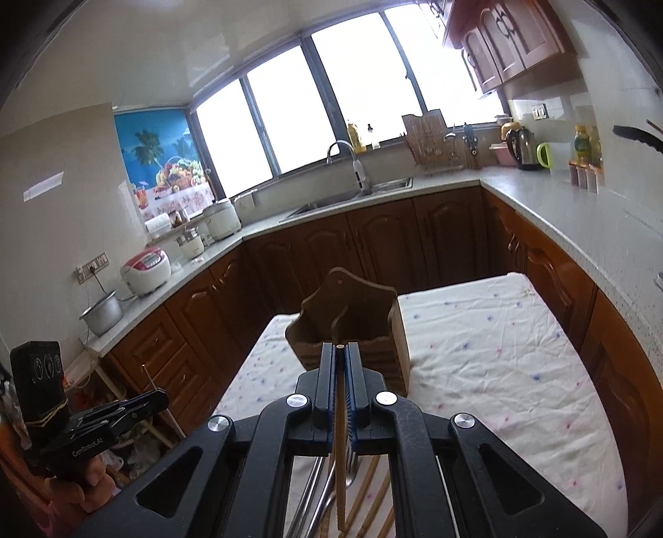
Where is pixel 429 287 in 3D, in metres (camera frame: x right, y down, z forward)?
(0.527, 0.020, 1.380)

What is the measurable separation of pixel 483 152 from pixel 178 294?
1.900 m

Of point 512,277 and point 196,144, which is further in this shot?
point 196,144

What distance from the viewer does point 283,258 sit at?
154.8 centimetres

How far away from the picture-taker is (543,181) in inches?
27.87

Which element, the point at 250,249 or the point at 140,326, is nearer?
the point at 140,326

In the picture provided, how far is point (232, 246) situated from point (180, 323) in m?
0.595

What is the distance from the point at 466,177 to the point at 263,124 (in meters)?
1.704

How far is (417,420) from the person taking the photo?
6.4 centimetres

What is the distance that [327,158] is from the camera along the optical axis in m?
1.658

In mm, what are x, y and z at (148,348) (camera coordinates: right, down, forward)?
(-836, 291, 884)

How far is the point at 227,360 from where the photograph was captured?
131.6 centimetres

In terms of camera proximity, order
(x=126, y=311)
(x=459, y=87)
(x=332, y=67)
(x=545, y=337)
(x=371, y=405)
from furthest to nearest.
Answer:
(x=332, y=67) → (x=459, y=87) → (x=126, y=311) → (x=545, y=337) → (x=371, y=405)

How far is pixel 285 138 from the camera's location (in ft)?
6.108

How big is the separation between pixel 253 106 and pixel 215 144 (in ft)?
1.831

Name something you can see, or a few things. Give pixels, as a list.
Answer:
- pale bamboo chopstick (341, 455)

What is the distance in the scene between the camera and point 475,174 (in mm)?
1113

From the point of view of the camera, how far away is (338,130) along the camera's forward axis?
5.593 ft
